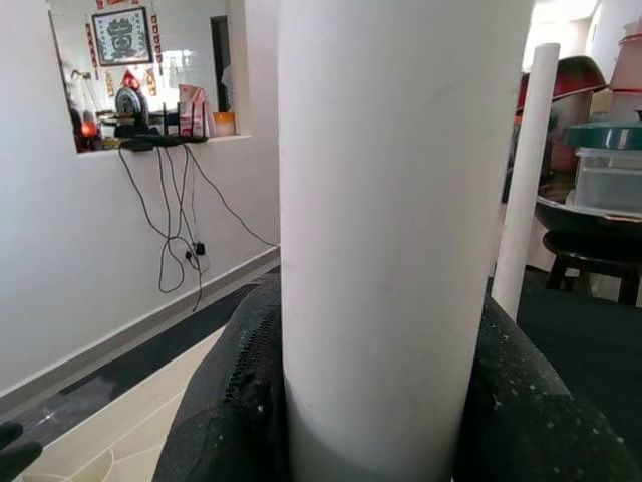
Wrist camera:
Input: I'm trying to tell which is farther from the camera, the point at (470,330) or the point at (562,206).
Output: The point at (562,206).
Input: Say whether the point at (606,223) sits closer to the lens than the point at (454,430) does.
Output: Nope.
Input: From the camera, how far is the point at (317,368) in cm?
Output: Approx. 5.9 centimetres.
Input: How far does the point at (606,223) sit from the point at (394,355) in cm?
Output: Approx. 106.2 centimetres.
